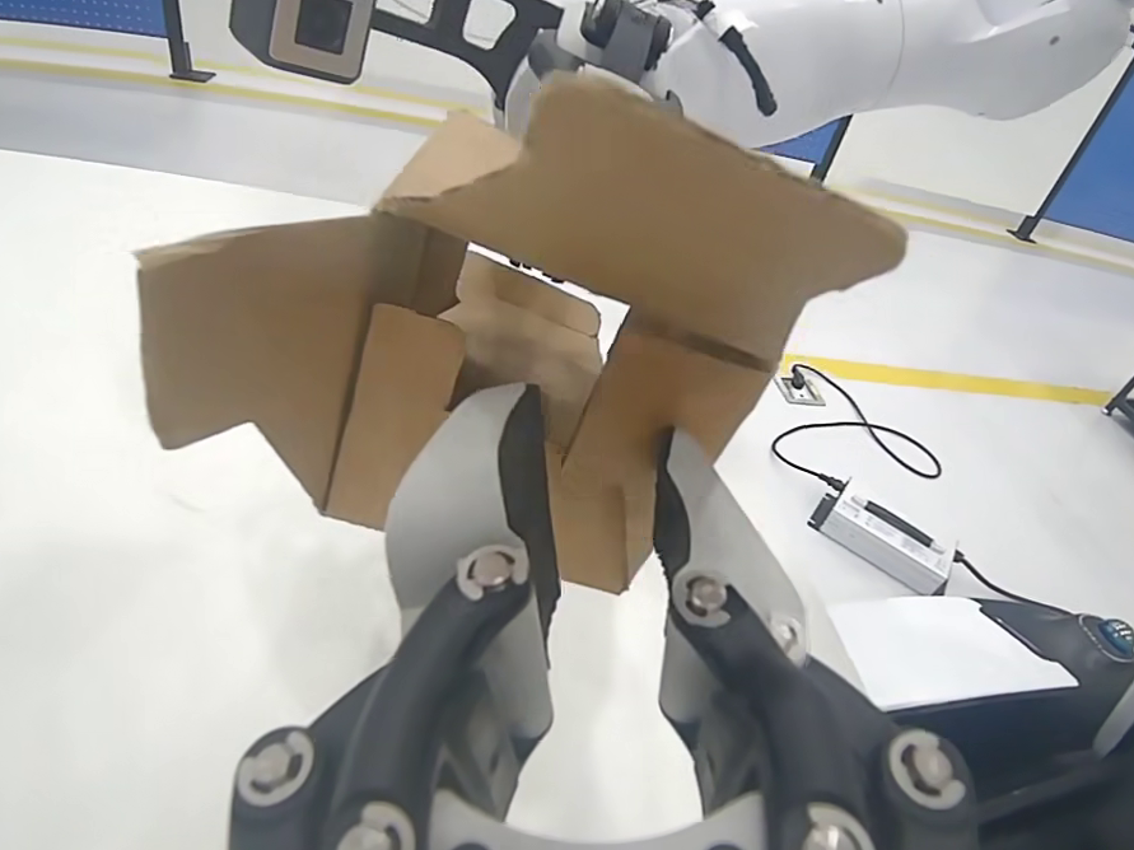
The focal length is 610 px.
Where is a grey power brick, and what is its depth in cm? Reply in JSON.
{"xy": [878, 527], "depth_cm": 121.1}
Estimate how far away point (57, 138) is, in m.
1.761
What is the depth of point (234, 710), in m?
0.202
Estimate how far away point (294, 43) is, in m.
0.186
